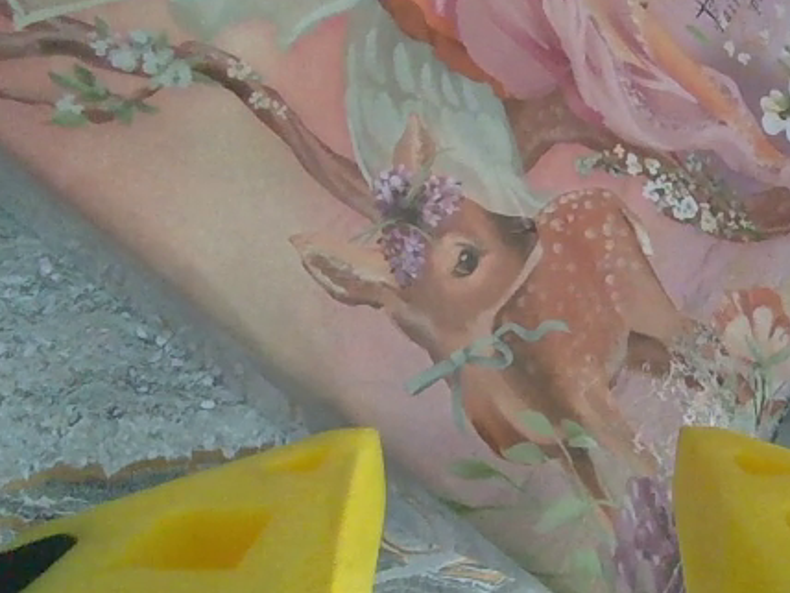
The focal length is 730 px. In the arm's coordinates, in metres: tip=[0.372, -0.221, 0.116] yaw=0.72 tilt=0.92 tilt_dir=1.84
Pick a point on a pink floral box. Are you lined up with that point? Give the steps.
Pink floral box: at (486, 72)
Going straight down, the gripper lands at: (471, 461)
Error right in the picture ≈ -0.001 m
Error up in the picture ≈ 0.061 m
Picture right, in the arm's axes = (cos(yaw), sin(yaw)) = (cos(0.72), sin(0.72)) = (0.752, 0.659)
Picture up, in the arm's axes = (-sin(yaw), cos(yaw)) = (-0.659, 0.752)
Move = error right × picture right + error up × picture up = -0.001 × (0.752, 0.659) + 0.061 × (-0.659, 0.752) = (-0.041, 0.045) m
New position = tip + move = (0.372, -0.221) + (-0.041, 0.045) = (0.331, -0.176) m
Distance to move = √((-0.041)² + 0.045²) = 0.061 m
Lined up (within 0.02 m)? 0.061 ≥ 0.02, so no
